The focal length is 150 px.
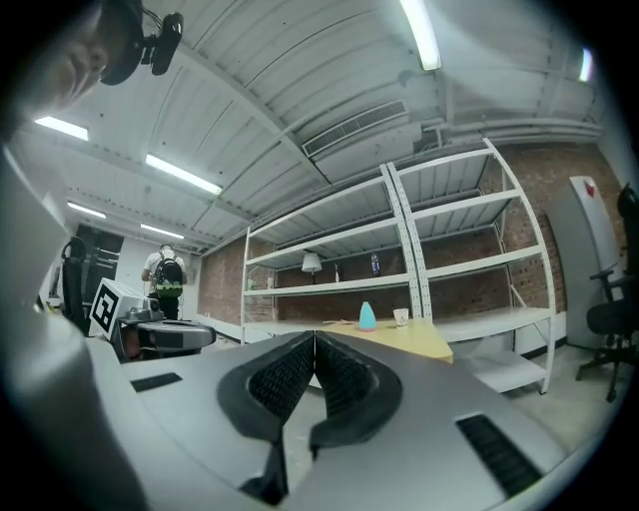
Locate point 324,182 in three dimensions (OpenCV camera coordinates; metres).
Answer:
(0.142, -1.161, 2.225)

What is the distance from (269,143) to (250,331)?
3.094 metres

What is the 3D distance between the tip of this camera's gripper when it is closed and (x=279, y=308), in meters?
2.404

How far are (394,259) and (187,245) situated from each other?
5.819m

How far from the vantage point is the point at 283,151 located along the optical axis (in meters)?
1.856

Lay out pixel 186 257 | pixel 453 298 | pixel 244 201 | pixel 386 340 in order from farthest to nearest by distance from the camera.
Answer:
1. pixel 186 257
2. pixel 244 201
3. pixel 453 298
4. pixel 386 340

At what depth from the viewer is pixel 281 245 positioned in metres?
2.583

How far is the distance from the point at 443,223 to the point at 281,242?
216.2 cm

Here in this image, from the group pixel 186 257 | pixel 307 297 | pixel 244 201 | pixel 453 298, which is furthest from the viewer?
pixel 186 257

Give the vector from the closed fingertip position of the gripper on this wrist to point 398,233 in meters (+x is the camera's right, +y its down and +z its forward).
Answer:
(0.760, -0.263, 1.158)

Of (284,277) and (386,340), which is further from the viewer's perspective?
(284,277)

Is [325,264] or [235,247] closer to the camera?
[325,264]

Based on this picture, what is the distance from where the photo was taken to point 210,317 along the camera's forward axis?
12.092 feet

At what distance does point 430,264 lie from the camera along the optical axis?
1.339 m

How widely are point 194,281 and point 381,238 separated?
6086 millimetres

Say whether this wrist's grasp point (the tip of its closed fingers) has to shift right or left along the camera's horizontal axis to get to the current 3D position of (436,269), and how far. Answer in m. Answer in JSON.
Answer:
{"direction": "right", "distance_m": 0.774}

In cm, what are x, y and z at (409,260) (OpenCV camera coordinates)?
(62.4, 3.2, 91.0)

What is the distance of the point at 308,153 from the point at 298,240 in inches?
49.76

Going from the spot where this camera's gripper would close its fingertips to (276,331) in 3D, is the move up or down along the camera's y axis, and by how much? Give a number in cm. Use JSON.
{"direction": "down", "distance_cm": 69.8}

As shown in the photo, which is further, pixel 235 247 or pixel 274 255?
pixel 235 247

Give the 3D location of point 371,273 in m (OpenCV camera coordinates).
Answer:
(0.644, 0.206, 1.671)

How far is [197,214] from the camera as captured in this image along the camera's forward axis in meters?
2.997

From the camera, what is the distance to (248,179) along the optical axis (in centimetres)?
229.9

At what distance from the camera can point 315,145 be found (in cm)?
159.4

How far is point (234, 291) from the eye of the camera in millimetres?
3165

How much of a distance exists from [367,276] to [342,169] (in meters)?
1.456

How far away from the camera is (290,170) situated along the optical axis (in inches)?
86.99
